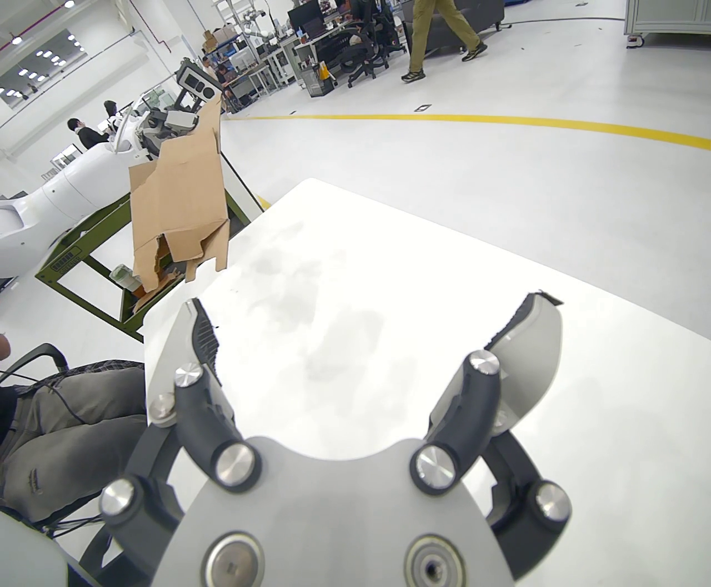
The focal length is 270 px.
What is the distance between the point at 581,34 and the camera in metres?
2.001

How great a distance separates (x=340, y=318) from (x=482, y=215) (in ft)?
3.564

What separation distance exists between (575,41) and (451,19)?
1.059 meters

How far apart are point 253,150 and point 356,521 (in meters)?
3.531

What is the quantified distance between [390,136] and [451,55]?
5.332 feet

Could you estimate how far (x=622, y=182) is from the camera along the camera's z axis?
1024mm

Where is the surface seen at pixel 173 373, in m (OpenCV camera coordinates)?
(-0.057, 0.030, 0.085)

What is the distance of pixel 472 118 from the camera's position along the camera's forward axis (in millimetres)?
1747

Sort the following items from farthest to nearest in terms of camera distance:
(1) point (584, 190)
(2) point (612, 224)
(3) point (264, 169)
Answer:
(3) point (264, 169) > (1) point (584, 190) > (2) point (612, 224)

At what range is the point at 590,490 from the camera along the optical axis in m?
0.187

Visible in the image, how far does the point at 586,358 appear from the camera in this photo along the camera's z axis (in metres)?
0.244

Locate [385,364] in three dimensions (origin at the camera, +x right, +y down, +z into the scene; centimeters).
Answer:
(4.5, 10.5, 33.2)

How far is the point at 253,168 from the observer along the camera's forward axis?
2647 millimetres

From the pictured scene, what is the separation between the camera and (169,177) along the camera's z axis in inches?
12.07

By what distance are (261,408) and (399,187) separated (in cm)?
147.7

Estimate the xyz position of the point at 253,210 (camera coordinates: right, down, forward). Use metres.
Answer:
(-0.611, -0.449, 1.678)

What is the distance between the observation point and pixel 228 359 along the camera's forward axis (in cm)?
45.4

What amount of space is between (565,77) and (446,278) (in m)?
2.321

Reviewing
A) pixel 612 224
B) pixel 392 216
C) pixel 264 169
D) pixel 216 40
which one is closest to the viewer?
pixel 392 216

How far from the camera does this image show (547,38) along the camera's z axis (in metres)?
2.173

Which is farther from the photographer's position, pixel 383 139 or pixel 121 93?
pixel 121 93

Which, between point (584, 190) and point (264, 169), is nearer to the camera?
point (584, 190)
